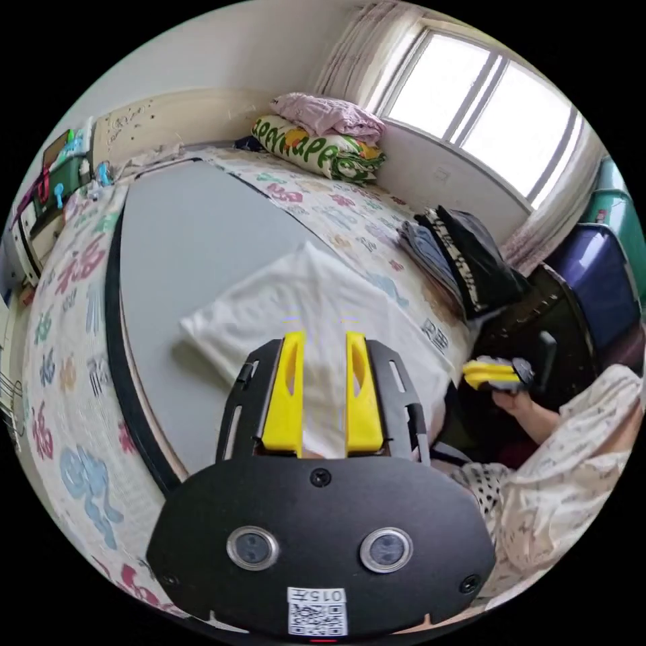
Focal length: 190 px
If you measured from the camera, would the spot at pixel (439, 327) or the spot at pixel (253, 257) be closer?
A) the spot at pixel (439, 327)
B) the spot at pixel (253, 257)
B) the spot at pixel (253, 257)
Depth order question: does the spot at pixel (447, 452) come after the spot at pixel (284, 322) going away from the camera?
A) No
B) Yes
B) Yes
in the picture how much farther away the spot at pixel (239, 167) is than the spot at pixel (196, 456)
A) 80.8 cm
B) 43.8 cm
A) 80.8 cm
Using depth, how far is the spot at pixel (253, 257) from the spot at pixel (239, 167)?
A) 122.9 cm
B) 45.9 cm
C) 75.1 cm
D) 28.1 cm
A) 122.9 cm
